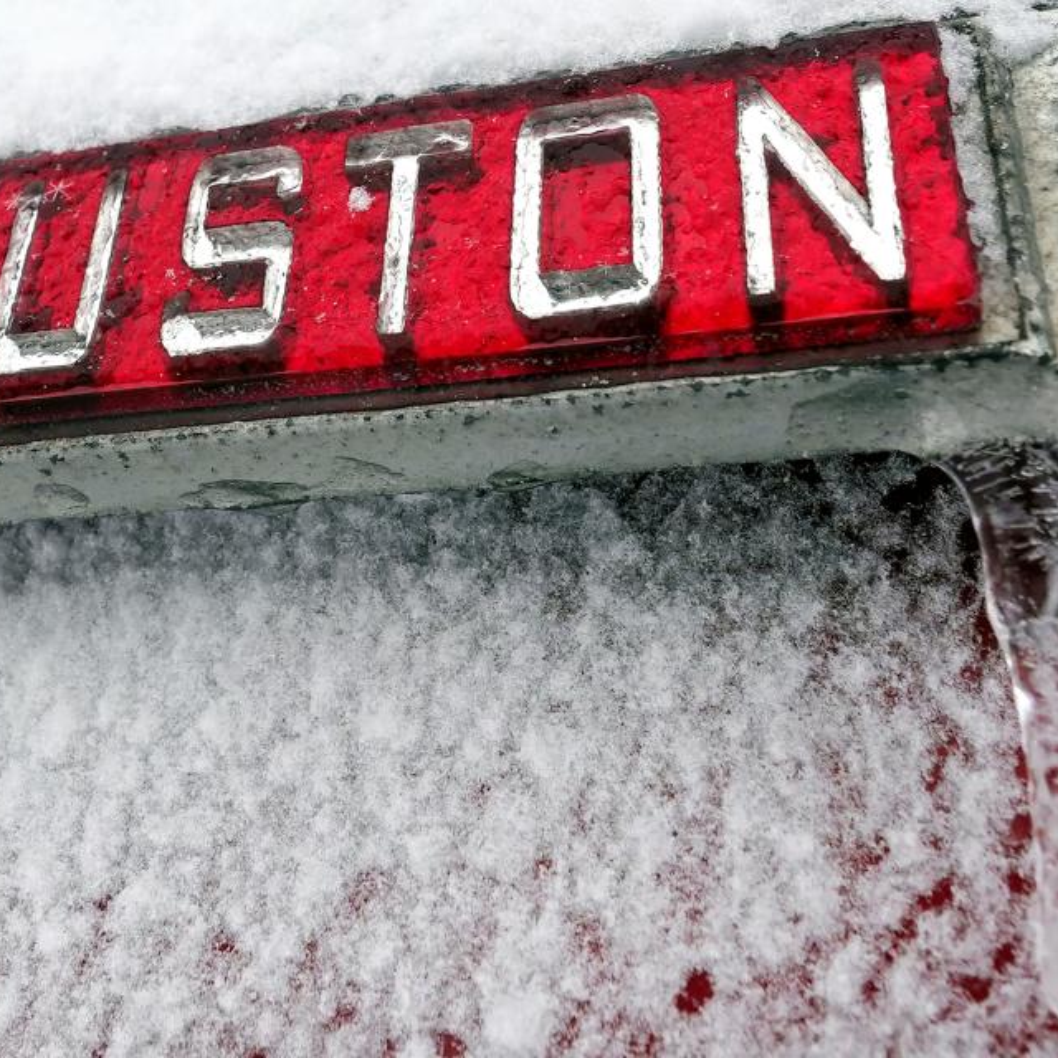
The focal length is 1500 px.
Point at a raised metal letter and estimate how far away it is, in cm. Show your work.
Pixel: (819, 182)
Edge pixels: (738, 93), (905, 275)
Apparent size = √((905 − 738)² + (275 − 93)²) = 247 px
Physical size ≈ 3.0 cm
Depth = focal length × physical size / apparent size = 1500 × 3.0 / 247 = 18.2 cm
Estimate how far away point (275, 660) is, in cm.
21.3
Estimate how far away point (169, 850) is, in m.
0.201
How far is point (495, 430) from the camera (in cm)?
18.2
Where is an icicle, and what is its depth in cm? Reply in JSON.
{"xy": [1052, 723], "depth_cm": 17.4}
